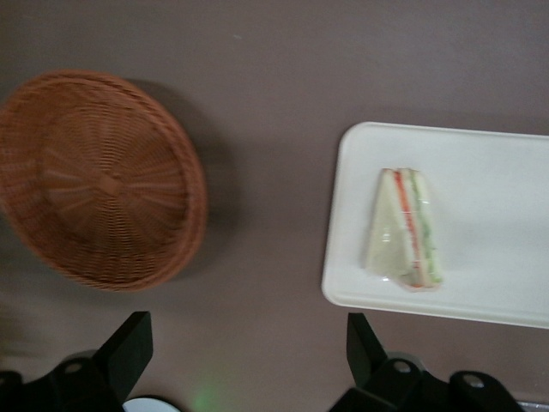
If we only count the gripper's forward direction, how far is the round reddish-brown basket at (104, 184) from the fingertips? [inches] About 12.2 in.
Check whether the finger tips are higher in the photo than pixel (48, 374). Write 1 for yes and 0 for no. 1.
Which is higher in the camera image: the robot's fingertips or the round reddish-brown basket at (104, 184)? The round reddish-brown basket at (104, 184).
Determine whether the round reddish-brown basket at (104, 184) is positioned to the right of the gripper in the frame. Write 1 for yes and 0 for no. 0
